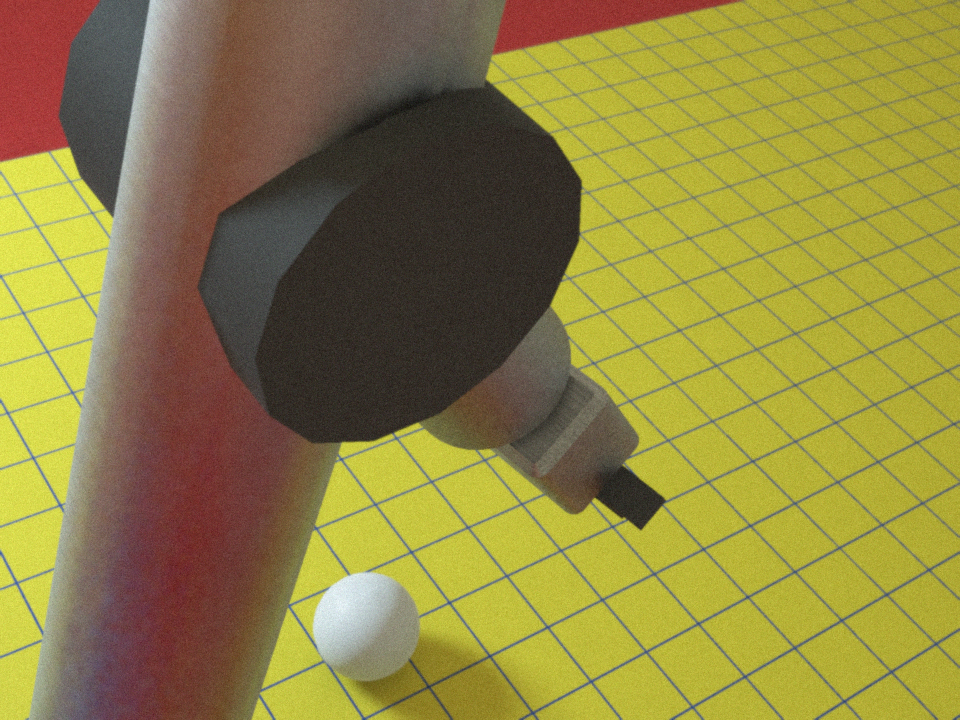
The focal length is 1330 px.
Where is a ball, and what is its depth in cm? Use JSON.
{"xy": [366, 626], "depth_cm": 86.6}
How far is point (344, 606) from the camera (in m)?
0.873
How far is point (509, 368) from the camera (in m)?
0.453
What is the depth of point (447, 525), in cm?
102.4
